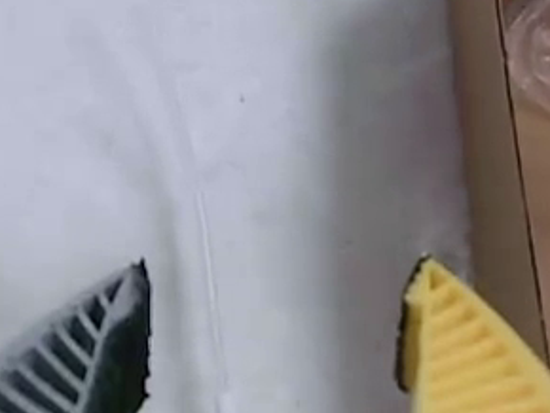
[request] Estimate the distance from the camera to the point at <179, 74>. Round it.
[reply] 23 cm
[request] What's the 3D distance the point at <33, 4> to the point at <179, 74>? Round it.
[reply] 5 cm
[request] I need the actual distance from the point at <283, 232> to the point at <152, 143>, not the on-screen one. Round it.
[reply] 4 cm
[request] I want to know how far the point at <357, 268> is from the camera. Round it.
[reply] 20 cm
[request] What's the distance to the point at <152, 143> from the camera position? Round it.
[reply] 22 cm
